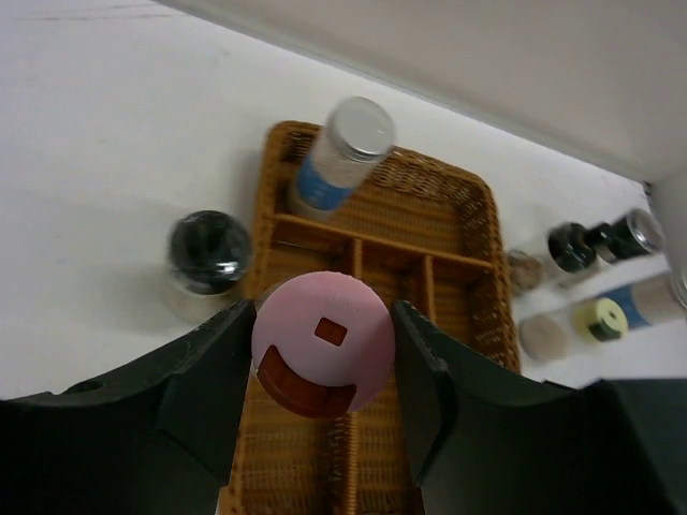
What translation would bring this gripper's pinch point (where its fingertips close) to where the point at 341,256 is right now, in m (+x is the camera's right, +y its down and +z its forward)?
(0.011, -0.024, 0.294)

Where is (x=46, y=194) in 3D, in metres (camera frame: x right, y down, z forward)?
(-0.269, -0.064, 0.385)

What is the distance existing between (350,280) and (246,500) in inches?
11.63

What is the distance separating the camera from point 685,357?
2.097ft

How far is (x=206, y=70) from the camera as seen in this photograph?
1.656 feet

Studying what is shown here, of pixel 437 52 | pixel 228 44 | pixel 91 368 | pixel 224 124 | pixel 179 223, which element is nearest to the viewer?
pixel 179 223

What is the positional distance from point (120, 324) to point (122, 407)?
0.35 m

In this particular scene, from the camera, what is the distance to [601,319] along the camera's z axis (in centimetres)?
44.5

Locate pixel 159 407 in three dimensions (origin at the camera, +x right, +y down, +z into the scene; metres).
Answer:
(-0.031, 0.025, 0.072)

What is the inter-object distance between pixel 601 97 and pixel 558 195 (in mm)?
159

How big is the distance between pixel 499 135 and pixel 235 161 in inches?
17.28

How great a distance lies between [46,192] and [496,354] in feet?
1.56

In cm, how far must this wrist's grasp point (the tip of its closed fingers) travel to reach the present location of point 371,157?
22.4

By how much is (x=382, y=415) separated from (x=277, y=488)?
12.0 cm

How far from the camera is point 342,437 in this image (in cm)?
35.7

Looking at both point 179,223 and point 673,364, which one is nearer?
point 179,223

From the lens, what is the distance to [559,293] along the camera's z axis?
58.9 cm

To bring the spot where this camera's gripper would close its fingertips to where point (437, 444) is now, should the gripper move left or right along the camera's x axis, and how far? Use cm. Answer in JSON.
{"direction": "right", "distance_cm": 2.6}

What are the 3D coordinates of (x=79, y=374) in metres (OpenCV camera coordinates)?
(-0.211, 0.092, 0.343)

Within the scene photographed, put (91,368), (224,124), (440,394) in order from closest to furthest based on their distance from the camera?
(440,394)
(91,368)
(224,124)

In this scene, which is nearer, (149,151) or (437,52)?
(149,151)

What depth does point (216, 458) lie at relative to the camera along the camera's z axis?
4.12 inches

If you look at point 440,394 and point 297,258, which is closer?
point 440,394

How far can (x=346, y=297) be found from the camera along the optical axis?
12.9 centimetres

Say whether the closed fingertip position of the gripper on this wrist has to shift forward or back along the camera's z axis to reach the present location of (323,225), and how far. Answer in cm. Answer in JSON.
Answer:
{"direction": "forward", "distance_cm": 25.9}

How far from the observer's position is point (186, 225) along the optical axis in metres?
0.31

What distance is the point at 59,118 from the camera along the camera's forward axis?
0.42m
